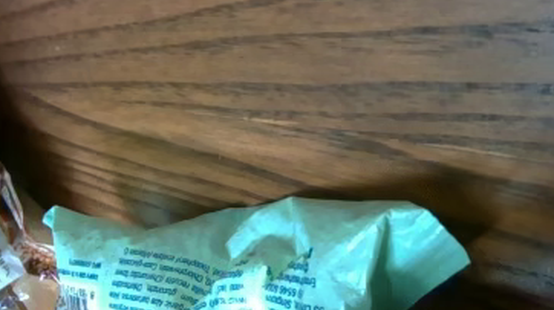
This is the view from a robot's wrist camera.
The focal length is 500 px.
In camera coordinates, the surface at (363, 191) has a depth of 0.09 metres.
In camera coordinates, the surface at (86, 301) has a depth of 0.12 metres.
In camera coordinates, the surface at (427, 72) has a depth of 0.08 metres.
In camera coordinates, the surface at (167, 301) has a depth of 0.11 metres.
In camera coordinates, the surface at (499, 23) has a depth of 0.07 metres.
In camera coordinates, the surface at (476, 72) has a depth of 0.07 metres.
